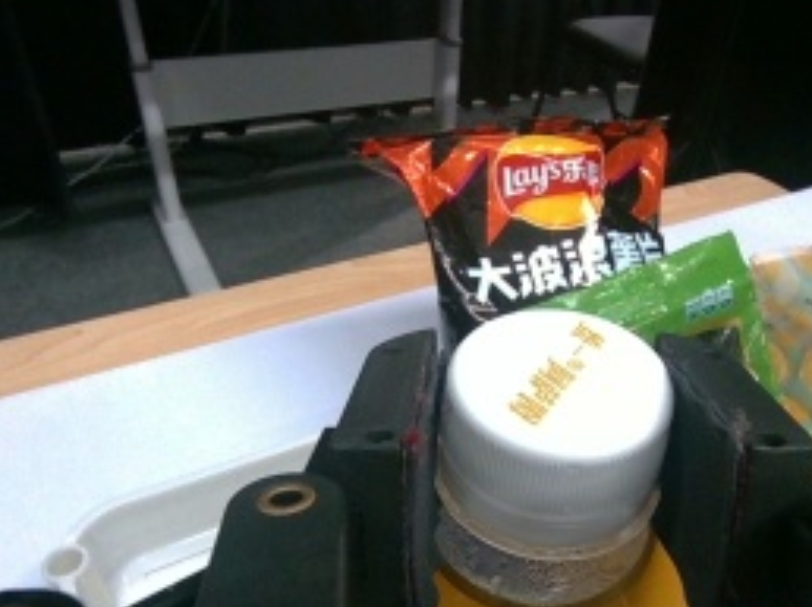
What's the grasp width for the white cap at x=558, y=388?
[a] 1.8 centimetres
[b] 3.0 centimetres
[b] 3.0 centimetres
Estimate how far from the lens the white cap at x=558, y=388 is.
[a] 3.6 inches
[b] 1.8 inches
[a] 3.6 inches
